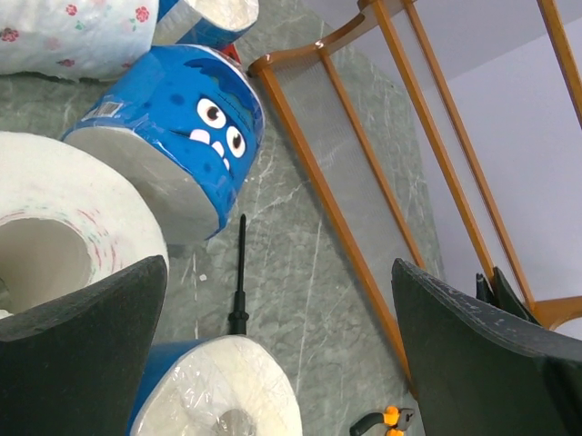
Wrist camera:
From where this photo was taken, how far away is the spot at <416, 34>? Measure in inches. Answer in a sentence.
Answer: From the viewpoint of this photo, the spot at <416, 34> is 19.7 inches away.
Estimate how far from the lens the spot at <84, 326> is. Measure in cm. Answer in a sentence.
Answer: Looking through the camera, the spot at <84, 326> is about 9.1 centimetres away.
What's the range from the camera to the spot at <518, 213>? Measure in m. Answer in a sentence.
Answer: The spot at <518, 213> lies at roughly 0.731 metres from the camera.
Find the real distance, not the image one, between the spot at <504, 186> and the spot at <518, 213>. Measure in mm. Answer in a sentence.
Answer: The direct distance between the spot at <504, 186> and the spot at <518, 213> works out to 59 millimetres.
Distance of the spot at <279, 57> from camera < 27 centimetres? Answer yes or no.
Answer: No.
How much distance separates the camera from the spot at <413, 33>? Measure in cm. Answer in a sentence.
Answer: The range from the camera to the spot at <413, 33> is 49.4 centimetres.
